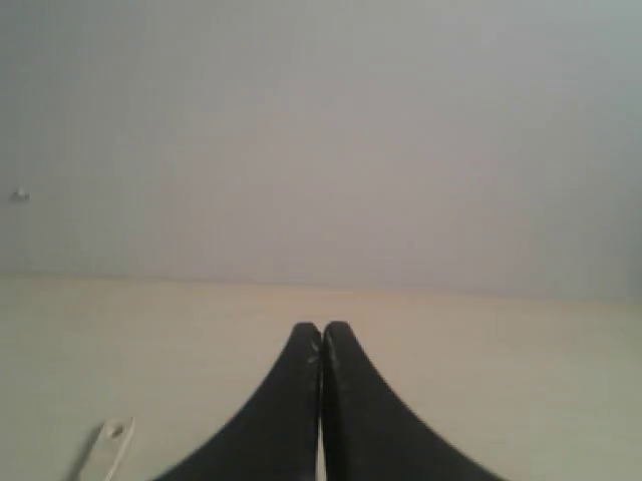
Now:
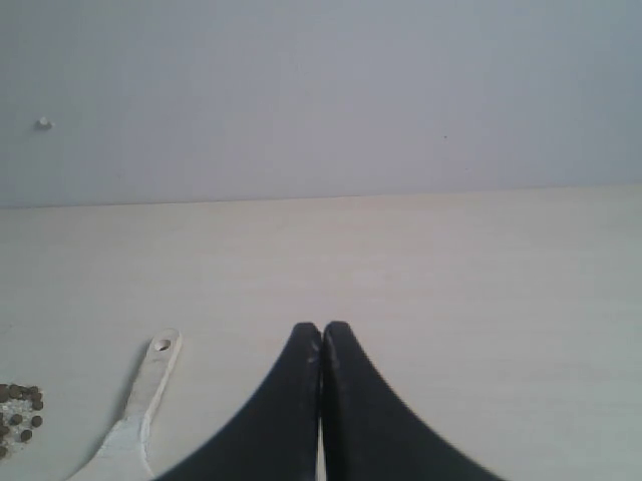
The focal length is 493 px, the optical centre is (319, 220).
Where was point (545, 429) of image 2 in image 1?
out of view
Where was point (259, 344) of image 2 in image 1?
hidden
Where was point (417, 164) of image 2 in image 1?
[382, 261]
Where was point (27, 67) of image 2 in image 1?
[16, 139]
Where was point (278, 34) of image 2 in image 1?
[261, 133]
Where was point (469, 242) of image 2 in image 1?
[427, 342]
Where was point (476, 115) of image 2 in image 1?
[438, 221]
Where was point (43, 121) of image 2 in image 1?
[21, 193]
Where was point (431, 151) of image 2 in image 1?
[395, 250]
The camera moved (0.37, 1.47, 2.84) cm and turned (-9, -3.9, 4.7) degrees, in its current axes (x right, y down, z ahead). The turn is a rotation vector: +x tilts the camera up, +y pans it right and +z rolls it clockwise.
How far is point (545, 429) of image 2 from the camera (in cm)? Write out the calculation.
In image 1: out of view, so can't triangulate
Depth ~ 33.6 cm
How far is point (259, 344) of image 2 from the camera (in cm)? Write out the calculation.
In image 1: hidden, so can't triangulate
Depth ~ 43.2 cm
